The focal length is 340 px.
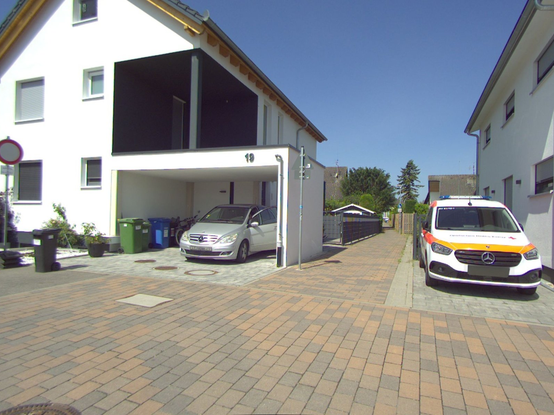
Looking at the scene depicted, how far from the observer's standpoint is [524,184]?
30.1 feet

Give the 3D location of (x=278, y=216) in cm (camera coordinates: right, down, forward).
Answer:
(2, 23, 875)

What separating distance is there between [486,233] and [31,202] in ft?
45.4

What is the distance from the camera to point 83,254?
9.88 metres

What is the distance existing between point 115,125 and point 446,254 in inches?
403

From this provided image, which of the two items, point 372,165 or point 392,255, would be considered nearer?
point 392,255

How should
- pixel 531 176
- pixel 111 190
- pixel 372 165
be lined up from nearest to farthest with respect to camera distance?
1. pixel 531 176
2. pixel 111 190
3. pixel 372 165

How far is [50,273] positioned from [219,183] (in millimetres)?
7909

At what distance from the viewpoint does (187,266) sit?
8.21 metres

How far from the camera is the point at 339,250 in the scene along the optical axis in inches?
494

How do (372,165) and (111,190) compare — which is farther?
(372,165)

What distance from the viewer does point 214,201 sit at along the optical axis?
14.4 metres

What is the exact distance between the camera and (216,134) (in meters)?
14.4

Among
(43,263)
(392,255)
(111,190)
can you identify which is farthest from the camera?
(392,255)

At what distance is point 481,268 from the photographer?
229 inches

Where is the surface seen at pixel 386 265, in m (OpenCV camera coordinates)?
(2.98, 1.53, 9.28)

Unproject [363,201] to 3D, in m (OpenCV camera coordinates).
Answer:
(8.42, -0.62, 33.48)

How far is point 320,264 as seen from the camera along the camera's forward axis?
9008mm

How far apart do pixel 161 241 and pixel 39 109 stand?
20.1ft

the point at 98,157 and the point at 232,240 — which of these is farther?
the point at 98,157

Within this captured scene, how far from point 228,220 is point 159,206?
3.92 m

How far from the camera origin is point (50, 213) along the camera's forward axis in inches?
461

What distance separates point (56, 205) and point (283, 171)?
8121 mm
